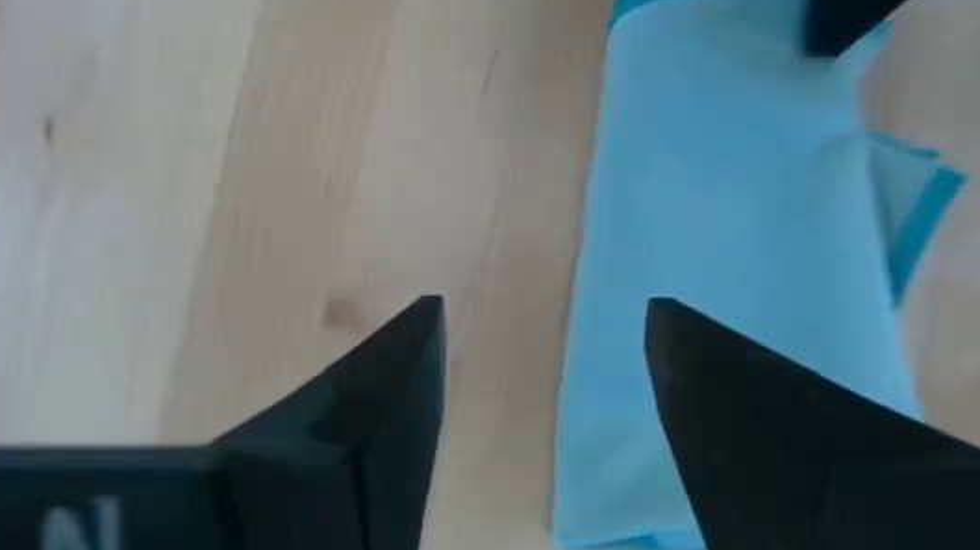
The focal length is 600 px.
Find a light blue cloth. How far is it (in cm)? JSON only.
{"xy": [766, 208], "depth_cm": 17.2}
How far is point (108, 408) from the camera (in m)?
0.197
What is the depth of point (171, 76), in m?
0.207
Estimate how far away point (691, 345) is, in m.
0.087
